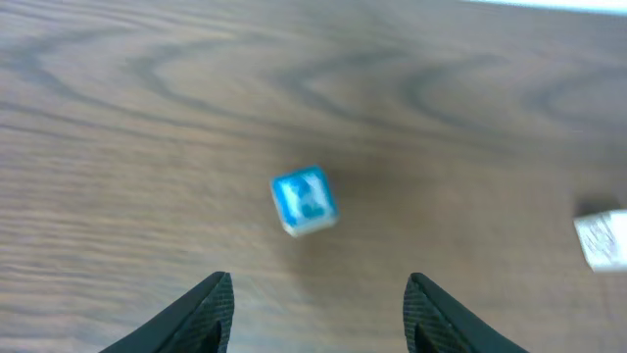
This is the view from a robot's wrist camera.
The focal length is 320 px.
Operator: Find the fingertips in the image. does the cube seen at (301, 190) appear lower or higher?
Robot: higher
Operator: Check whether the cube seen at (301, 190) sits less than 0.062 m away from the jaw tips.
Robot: nope
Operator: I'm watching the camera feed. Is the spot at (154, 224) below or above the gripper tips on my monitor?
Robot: above
